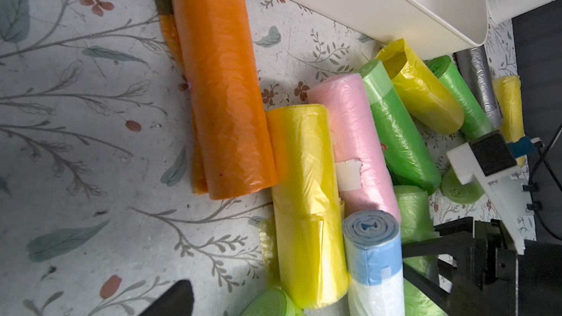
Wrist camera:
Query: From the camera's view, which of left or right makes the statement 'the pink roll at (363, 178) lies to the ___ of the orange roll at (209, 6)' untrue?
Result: left
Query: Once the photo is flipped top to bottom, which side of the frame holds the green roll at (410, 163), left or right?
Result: right
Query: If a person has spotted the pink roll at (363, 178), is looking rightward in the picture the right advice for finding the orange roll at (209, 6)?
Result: no
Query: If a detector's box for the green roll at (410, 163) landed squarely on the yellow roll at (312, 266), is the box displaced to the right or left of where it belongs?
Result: left
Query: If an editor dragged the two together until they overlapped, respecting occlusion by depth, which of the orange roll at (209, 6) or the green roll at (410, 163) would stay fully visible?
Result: the orange roll
